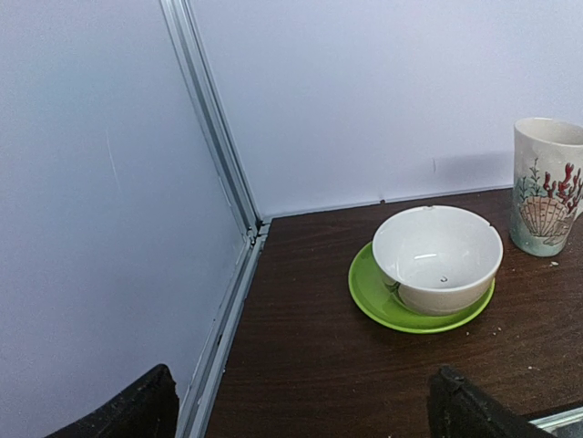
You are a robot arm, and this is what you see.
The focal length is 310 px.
**Which is the more distant of point x=356, y=359 and point x=327, y=411?**
point x=356, y=359

**What depth would a depth sensor at the camera report for point x=424, y=314? (Unit: millimeters)**
about 239 mm

**Point x=356, y=230 is how far from the camera? (Unit: millimeters)**
about 412 mm

**If I'm looking through this camera, how far away is point x=160, y=303? (Unit: millimeters)**
about 281 mm

**I want to know how far point x=48, y=227 is from the camera. (Unit: millimeters)**
about 168 mm

**Would you say point x=442, y=340 sits under 200 mm away from the camera? True or false?**
false

